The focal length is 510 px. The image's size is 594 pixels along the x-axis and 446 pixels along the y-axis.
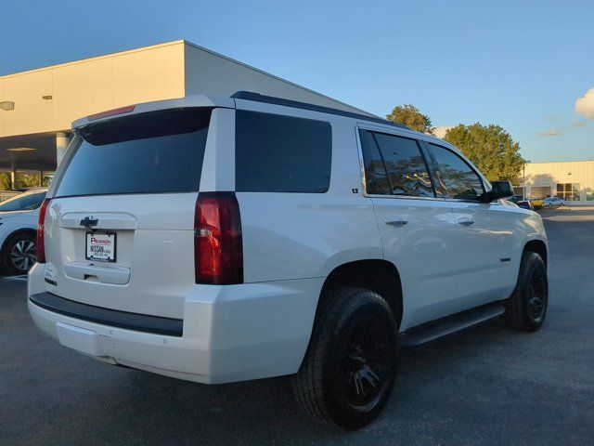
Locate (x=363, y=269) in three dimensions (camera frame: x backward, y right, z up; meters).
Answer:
(-3.30, 0.43, -0.30)

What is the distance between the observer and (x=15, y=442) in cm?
296

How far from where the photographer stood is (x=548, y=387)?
375 cm

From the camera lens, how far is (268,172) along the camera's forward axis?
279 cm

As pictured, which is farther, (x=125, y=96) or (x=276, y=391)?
(x=125, y=96)

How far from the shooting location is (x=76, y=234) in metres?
3.15

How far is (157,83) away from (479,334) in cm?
1420

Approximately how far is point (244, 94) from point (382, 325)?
5.41 feet

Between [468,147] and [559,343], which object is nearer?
[559,343]

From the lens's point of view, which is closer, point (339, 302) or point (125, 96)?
point (339, 302)

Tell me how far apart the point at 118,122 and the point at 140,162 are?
1.17 feet

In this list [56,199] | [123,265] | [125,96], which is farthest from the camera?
[125,96]

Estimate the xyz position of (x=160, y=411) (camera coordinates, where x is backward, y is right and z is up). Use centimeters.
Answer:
(-338, -91, -125)

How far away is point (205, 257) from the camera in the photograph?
2.50m

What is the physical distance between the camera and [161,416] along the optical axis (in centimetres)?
329

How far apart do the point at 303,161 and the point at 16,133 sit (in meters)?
21.5

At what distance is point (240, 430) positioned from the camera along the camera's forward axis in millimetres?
3080

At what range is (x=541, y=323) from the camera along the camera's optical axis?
213 inches

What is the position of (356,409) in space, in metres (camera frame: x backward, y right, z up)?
(-3.02, 0.35, -1.10)

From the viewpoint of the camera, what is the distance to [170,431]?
3074mm

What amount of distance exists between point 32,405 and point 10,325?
253 cm

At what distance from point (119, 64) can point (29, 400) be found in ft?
52.1

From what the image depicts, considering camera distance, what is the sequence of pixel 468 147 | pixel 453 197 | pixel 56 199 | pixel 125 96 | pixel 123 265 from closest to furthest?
pixel 123 265, pixel 56 199, pixel 453 197, pixel 125 96, pixel 468 147
